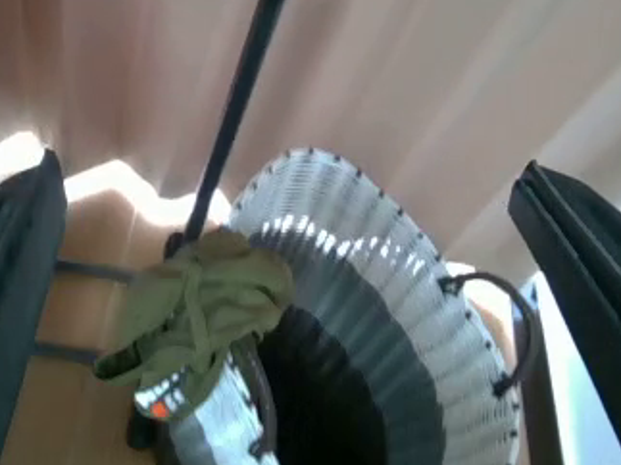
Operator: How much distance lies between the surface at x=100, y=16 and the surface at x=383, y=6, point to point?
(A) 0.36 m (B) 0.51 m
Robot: (A)
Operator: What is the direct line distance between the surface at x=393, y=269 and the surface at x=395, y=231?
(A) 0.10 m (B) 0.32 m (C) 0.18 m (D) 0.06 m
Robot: (D)
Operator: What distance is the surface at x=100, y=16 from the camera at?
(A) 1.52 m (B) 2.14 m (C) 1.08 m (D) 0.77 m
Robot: (D)
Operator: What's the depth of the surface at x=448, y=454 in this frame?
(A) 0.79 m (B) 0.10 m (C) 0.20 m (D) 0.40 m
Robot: (A)
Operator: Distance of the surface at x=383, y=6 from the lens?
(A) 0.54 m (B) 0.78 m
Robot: (B)
